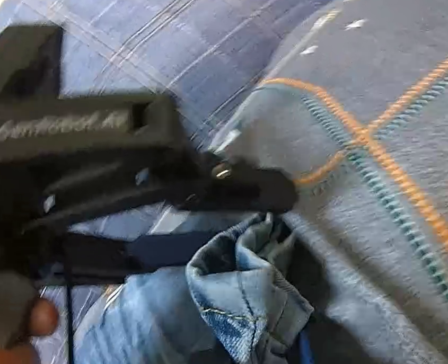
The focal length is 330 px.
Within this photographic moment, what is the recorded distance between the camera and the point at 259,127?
0.755 ft

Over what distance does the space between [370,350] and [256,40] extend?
359 mm

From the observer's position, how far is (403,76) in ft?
0.47

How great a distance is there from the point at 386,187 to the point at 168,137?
85 mm

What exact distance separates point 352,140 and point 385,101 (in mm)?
27

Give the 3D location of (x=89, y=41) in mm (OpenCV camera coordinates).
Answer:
(-168, -180, 355)

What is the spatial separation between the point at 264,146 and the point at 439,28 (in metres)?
0.13

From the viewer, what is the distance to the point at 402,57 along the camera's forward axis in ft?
0.49

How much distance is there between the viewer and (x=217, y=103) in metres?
0.38

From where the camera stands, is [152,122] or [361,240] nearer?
[152,122]

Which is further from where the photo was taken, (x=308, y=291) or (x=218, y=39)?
(x=218, y=39)

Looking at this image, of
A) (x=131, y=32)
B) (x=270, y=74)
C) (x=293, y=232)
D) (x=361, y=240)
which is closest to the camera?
(x=361, y=240)

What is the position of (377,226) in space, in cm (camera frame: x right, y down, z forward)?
(5.7, 1.6, 11.1)

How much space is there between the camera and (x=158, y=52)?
0.36 m

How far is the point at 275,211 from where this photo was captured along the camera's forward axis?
0.454 ft

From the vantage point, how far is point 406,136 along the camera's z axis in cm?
12.3

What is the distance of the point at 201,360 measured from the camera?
0.294 feet
